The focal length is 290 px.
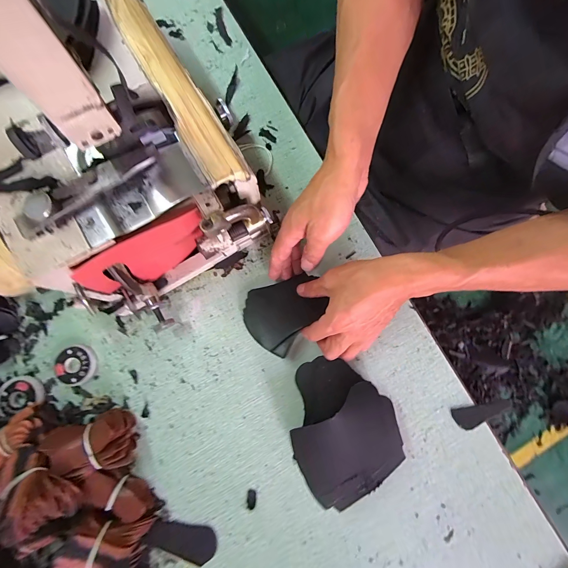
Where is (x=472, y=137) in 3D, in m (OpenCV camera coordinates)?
(0.196, -0.153, 0.307)

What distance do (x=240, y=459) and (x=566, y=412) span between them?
1.297 meters

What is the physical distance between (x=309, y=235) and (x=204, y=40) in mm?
401

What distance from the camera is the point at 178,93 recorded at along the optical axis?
0.921 feet

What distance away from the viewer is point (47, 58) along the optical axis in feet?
0.535

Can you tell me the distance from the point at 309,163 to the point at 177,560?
0.519 metres

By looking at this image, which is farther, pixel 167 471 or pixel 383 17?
pixel 167 471

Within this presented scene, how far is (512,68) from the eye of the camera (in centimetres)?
20.7

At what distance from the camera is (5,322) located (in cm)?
36.6

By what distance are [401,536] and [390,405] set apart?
157 mm

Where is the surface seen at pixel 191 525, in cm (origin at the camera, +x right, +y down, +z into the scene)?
(-10.6, 27.7, 33.8)

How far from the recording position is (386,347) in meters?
0.380

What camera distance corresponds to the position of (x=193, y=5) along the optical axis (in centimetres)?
46.5

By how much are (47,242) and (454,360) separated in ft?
3.915

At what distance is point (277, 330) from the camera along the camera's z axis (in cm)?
35.2

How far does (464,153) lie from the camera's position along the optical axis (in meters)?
0.315

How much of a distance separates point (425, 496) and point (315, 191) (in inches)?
14.50

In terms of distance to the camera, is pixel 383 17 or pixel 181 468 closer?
pixel 383 17

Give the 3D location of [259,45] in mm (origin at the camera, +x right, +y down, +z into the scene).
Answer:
(-112, -1085, 1340)

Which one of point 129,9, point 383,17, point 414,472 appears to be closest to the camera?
point 383,17

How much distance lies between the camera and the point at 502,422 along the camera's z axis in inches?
41.07

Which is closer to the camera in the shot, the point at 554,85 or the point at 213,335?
the point at 554,85

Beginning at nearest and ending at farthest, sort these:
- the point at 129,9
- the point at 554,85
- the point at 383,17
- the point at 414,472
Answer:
the point at 554,85 < the point at 383,17 < the point at 129,9 < the point at 414,472
